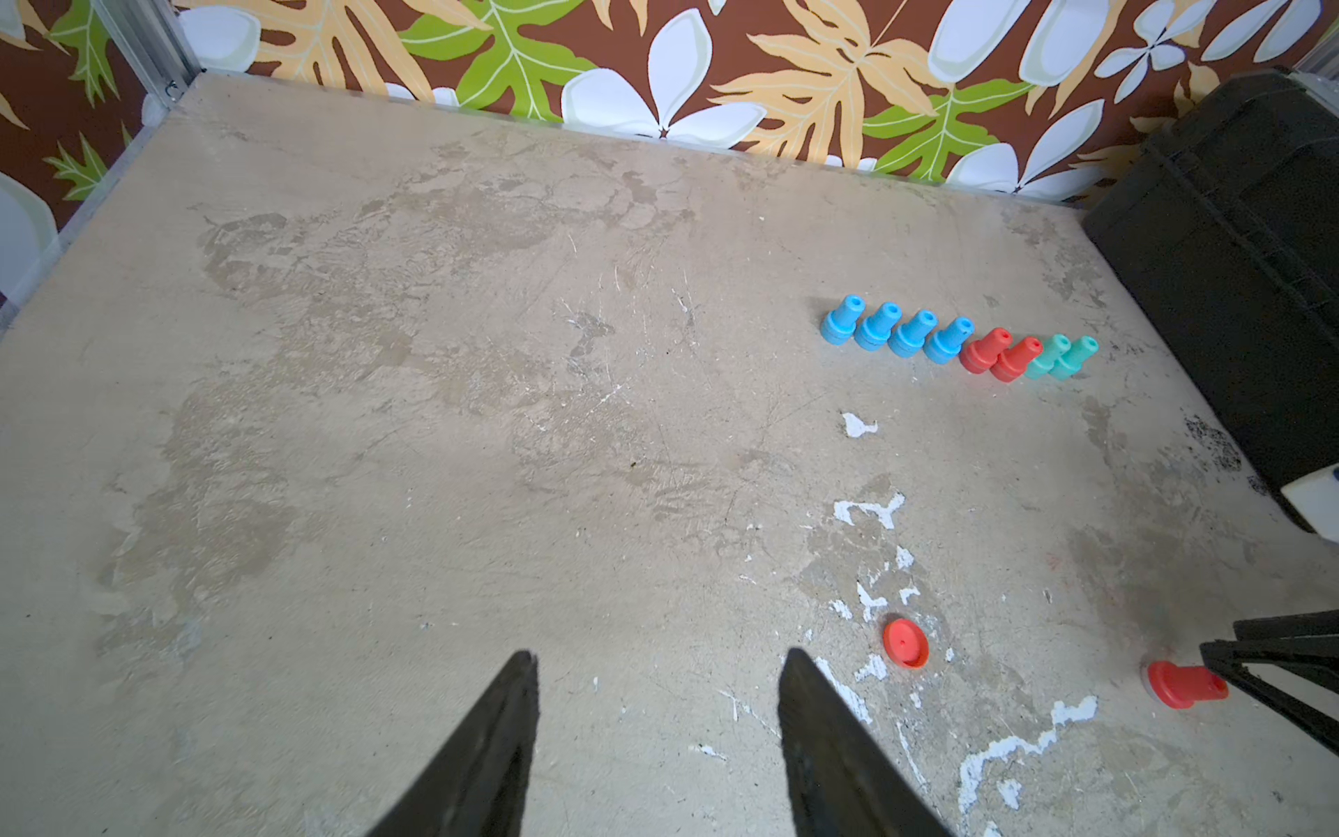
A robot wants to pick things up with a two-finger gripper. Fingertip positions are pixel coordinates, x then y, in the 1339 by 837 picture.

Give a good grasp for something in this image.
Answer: [[827, 306], [849, 353]]

